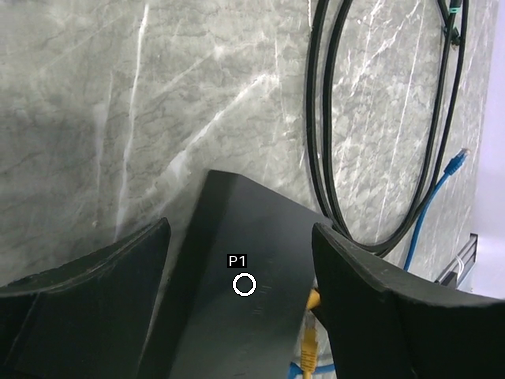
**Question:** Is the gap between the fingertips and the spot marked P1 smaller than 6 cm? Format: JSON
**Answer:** {"estimate": true}

